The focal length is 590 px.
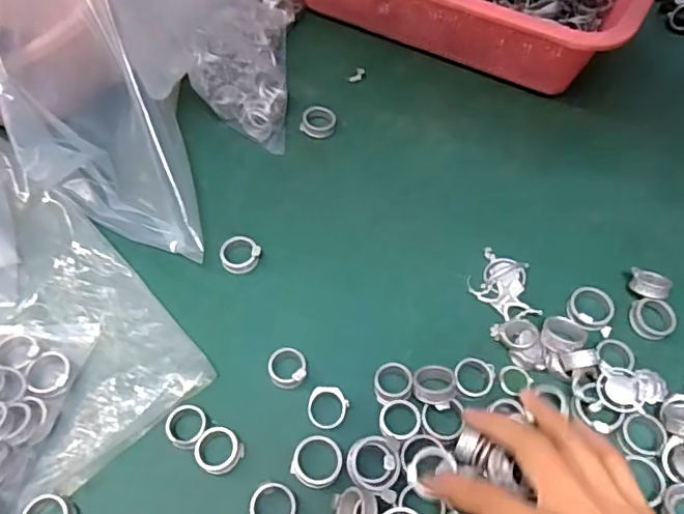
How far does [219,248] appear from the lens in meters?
0.395

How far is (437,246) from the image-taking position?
0.403 metres

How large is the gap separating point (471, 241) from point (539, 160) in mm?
88

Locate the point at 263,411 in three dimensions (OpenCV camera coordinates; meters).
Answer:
(-0.045, 0.089, 0.337)

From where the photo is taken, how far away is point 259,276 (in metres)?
0.390

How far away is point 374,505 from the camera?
0.295 meters

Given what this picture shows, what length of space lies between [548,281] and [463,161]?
109 millimetres

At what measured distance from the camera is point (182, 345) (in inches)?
13.93

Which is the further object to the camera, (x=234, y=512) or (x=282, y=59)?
(x=282, y=59)

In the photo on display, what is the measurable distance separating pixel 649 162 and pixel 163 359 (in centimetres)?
36.8

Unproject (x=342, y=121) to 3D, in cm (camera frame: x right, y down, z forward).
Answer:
(0.0, -10.7, 46.5)

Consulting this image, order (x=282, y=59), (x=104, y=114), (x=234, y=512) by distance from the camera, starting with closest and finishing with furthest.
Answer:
(x=234, y=512), (x=104, y=114), (x=282, y=59)

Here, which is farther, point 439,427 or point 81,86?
point 81,86

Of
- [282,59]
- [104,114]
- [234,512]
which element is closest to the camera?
[234,512]

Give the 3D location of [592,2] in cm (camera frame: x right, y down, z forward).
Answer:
(20.7, -21.1, 48.7)

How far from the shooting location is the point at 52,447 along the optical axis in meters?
0.327

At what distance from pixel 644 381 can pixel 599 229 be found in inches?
4.45

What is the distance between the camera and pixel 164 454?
320 mm

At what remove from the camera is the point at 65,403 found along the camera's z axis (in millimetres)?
338

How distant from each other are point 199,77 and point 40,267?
0.181 m

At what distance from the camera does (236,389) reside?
34.4 cm

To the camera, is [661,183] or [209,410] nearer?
[209,410]

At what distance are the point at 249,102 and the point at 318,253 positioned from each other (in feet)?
0.446
